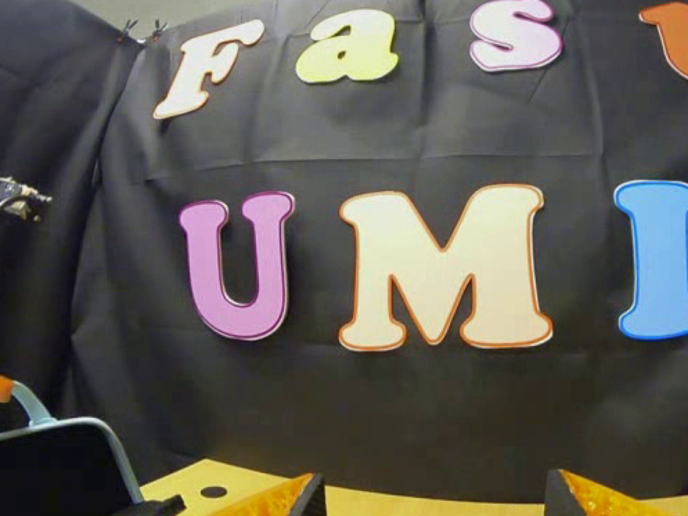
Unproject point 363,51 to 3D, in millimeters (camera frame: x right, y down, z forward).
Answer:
(22, -556, 961)

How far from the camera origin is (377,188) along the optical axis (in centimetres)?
85.9

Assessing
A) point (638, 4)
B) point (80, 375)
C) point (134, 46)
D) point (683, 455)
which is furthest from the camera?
point (134, 46)

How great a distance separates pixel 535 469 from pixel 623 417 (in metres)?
0.201

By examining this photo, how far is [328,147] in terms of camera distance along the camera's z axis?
0.914 m

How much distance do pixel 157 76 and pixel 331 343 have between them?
3.485ft

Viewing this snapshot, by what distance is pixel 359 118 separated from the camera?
91.5 cm

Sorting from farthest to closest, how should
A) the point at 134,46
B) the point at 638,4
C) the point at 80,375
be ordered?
the point at 134,46
the point at 80,375
the point at 638,4

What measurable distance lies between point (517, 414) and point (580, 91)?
73.4cm

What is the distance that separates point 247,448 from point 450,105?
94.7 centimetres

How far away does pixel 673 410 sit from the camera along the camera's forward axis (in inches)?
23.39

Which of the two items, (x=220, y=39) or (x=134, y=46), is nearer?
(x=220, y=39)

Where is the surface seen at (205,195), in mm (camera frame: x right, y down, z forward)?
(-326, -166, 1000)

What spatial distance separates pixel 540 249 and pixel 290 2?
105.5 centimetres

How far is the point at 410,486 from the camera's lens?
30.09 inches

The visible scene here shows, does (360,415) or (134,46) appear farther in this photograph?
(134,46)

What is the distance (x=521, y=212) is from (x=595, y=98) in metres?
0.328

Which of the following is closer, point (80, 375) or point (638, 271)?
point (638, 271)

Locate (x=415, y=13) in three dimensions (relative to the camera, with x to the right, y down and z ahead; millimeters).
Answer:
(139, -688, 938)

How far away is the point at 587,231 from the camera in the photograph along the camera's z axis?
2.315 ft

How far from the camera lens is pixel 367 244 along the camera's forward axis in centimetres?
83.8

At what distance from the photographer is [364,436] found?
31.65 inches

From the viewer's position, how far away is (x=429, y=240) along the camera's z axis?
800 millimetres
